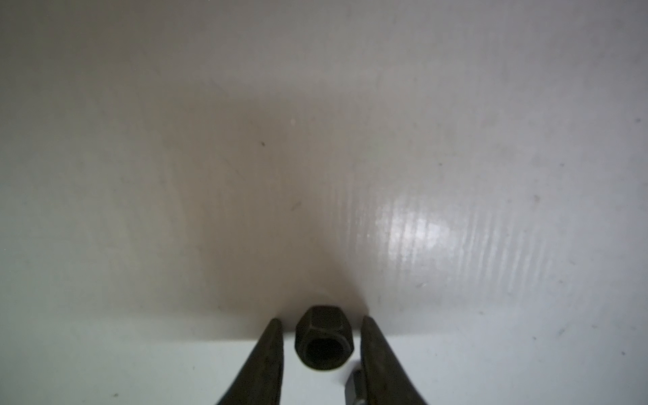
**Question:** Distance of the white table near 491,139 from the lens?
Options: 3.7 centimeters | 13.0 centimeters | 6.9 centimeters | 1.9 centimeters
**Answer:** 6.9 centimeters

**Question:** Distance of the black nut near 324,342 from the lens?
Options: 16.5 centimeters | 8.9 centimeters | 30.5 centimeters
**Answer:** 8.9 centimeters

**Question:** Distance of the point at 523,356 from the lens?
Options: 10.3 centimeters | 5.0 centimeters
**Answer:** 10.3 centimeters

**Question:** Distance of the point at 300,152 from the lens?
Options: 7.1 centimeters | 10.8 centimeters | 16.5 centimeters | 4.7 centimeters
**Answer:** 7.1 centimeters

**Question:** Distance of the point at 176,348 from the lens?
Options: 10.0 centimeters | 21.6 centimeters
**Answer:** 10.0 centimeters

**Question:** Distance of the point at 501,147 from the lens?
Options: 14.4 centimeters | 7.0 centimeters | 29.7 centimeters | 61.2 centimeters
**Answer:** 7.0 centimeters

